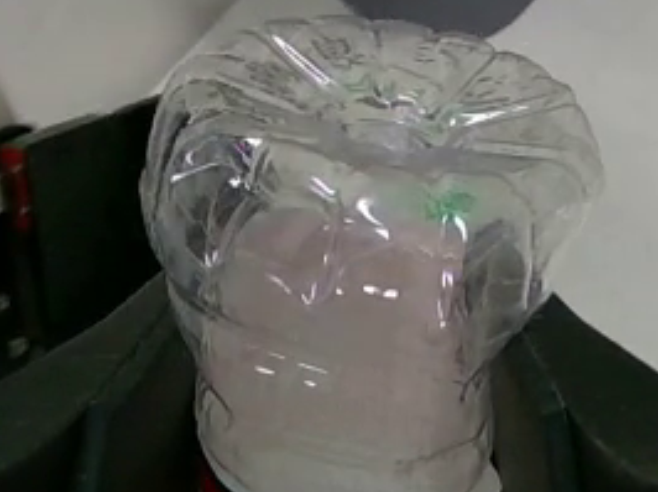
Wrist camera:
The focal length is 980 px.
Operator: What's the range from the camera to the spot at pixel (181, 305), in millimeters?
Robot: 116 millimeters
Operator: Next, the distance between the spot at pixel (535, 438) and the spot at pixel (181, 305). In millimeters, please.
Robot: 49 millimeters
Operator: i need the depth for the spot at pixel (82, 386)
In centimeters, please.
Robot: 9.3 centimeters
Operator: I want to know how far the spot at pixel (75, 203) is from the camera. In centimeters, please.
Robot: 23.0 centimeters
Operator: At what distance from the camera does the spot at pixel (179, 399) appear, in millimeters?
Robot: 110 millimeters
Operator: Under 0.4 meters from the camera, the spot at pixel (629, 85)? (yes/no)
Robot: no
